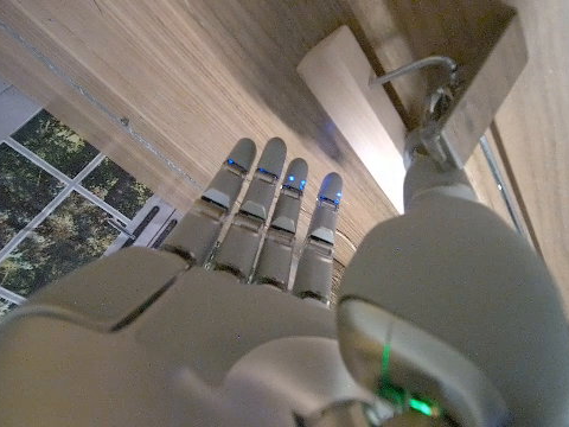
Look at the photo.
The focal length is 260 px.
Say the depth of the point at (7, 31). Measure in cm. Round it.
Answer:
Roughly 33 cm
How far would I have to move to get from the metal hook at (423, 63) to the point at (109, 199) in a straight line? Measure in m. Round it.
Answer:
Roughly 0.64 m
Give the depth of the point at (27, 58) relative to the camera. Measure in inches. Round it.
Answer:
Roughly 15 in
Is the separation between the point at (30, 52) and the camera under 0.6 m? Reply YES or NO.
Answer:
YES
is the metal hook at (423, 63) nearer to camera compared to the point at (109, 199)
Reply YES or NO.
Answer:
YES
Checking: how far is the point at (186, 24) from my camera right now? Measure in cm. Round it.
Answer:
Roughly 17 cm
